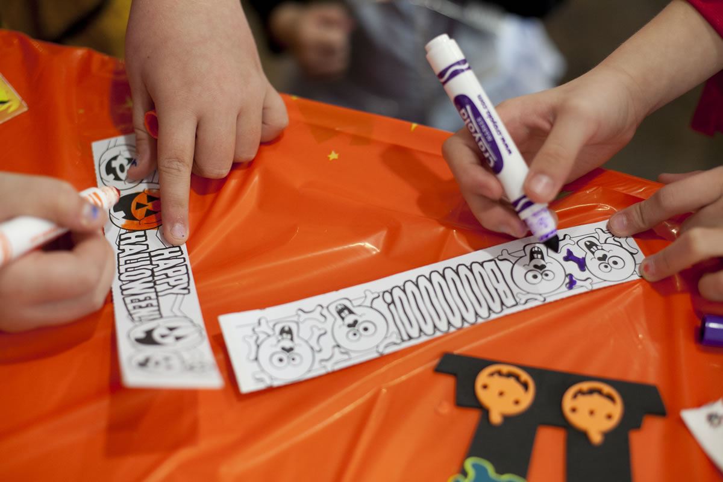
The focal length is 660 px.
From the image, the width of the orange face cutout on foam near (593, 409) is estimated at 0.028 meters.
A grasp on the paper strip with boooooooo text near (422, 305) requires a jaw opening of about 0.035 meters.
The longest visible dimension of the paper strip with boooooooo text near (422, 305) is 0.212 meters.
To grasp the crayola marker near (488, 133), the gripper must open about 0.015 meters.
